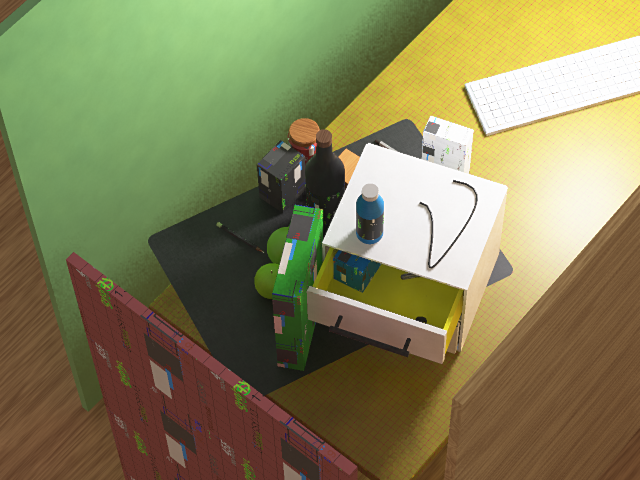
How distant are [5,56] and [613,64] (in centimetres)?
130.3

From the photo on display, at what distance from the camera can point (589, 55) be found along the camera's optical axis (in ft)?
12.589

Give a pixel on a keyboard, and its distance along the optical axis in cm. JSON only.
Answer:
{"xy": [557, 86], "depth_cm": 380.2}

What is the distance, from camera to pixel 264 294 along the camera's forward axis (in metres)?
3.538

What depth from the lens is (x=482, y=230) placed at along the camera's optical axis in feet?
11.032

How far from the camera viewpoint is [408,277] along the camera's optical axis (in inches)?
135.34

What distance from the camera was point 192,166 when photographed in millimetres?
4099

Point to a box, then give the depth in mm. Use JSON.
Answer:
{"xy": [281, 176], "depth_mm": 3573}

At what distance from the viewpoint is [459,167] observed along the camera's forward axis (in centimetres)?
363.1

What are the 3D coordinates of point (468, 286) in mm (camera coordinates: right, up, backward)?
(266, -83, -3303)

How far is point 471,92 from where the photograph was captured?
379.8 cm

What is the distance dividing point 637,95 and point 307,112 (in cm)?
93.7

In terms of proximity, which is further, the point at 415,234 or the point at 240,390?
the point at 415,234

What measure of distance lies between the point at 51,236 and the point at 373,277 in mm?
719

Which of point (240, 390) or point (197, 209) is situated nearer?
point (240, 390)

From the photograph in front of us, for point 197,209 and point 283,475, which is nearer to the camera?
point 283,475

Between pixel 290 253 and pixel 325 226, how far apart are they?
32.1cm

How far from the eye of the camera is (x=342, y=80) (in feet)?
14.774

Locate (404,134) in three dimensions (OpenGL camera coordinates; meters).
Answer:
(0.173, 0.215, -3.764)
